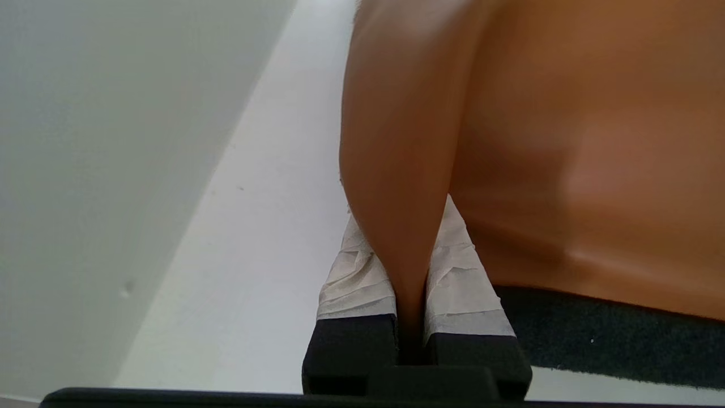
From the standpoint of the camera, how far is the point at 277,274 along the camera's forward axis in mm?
225

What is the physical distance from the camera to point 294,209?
0.241 metres

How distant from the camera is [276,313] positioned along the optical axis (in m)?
0.215

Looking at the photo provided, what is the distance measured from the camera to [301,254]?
9.09 inches

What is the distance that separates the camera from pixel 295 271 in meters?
0.226

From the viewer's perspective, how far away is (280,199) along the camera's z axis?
24.7 cm
